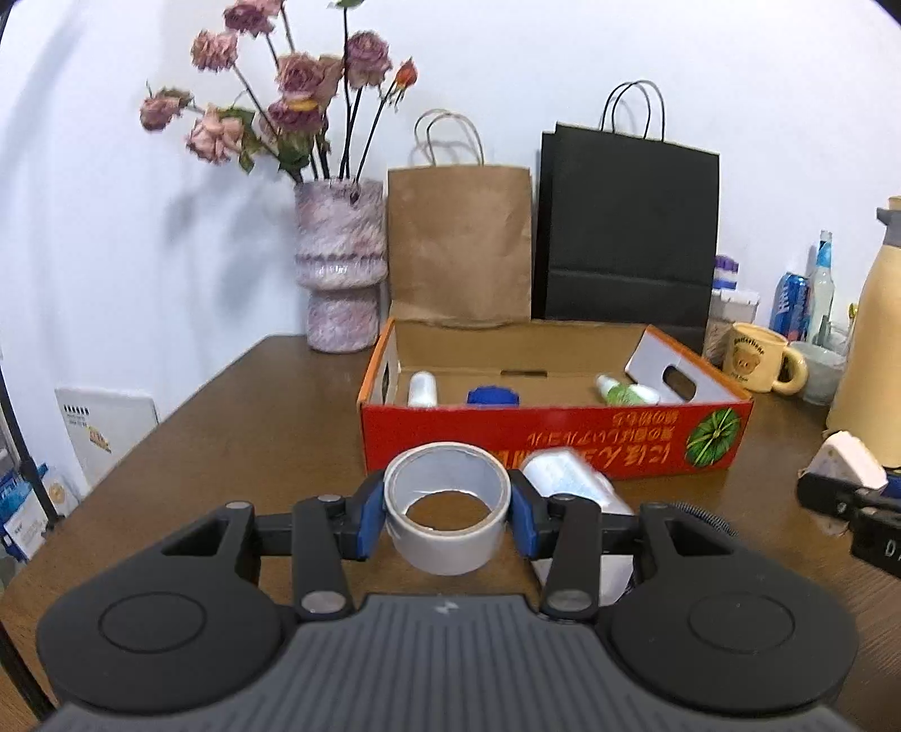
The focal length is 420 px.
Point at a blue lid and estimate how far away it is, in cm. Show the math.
Location: (493, 394)
Edges: (467, 396), (518, 396)
Size in pixels = 518 − 467 = 51 px
Actual size ≈ 5.3 cm
Depth = focal length × actual size / size in pixels = 420 × 5.3 / 51 = 43.6 cm
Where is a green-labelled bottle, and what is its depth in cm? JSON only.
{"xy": [624, 392], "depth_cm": 40.2}
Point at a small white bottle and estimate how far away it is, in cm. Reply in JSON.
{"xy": [423, 388], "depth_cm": 40.6}
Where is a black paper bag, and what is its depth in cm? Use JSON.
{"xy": [628, 231], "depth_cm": 50.2}
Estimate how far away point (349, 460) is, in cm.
34.1
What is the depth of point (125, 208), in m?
0.606
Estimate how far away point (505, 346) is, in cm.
50.5
